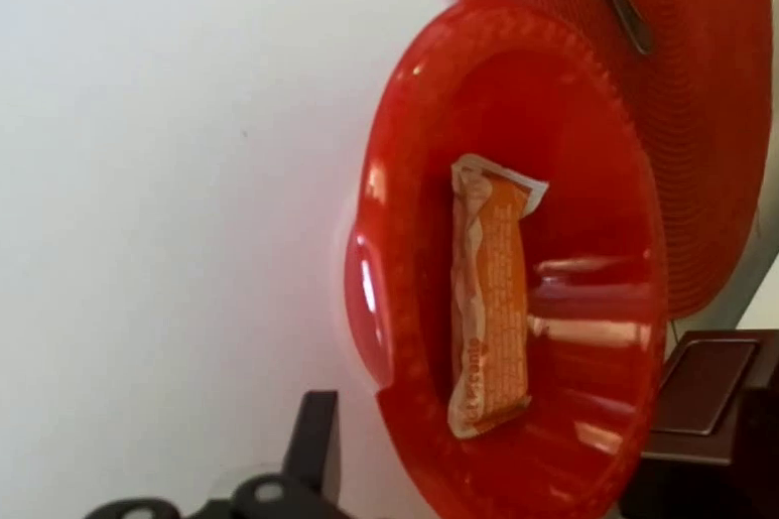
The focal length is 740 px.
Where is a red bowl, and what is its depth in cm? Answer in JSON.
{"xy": [593, 168], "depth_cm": 24.4}
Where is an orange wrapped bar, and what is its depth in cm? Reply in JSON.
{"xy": [498, 297], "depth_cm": 23.5}
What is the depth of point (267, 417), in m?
0.19
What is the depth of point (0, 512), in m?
0.14
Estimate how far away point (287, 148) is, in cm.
19.5
